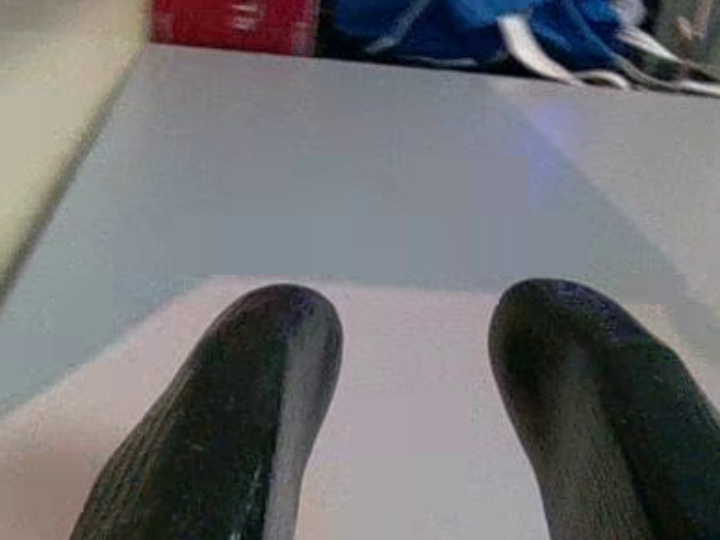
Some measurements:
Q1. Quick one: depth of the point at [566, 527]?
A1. 0.080 meters

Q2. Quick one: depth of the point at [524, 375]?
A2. 0.094 meters

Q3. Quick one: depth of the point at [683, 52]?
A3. 1.026 meters

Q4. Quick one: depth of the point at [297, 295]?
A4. 0.096 meters

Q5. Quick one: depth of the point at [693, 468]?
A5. 0.063 meters

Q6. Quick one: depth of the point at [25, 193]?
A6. 0.342 meters

